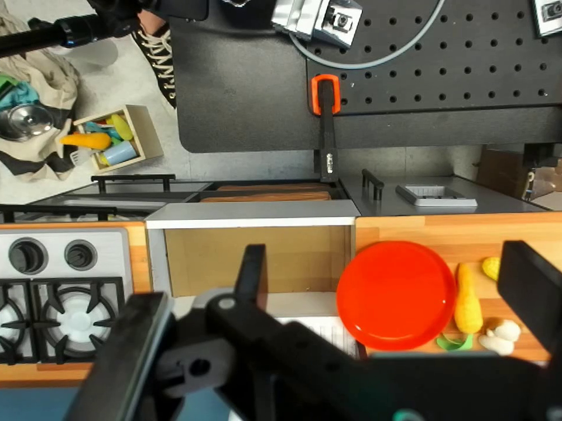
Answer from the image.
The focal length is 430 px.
[request] The surface at (x=104, y=126) is less than 200 cm from camera, true? Return JSON.
[reply] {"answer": true}
[request] The surface at (x=246, y=55): less than 100 cm from camera? Return JSON.
[reply] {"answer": true}
[request] From where this photo was taken, how far away is the surface at (x=156, y=248) (cm)? Return JSON.
[reply] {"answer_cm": 73.9}
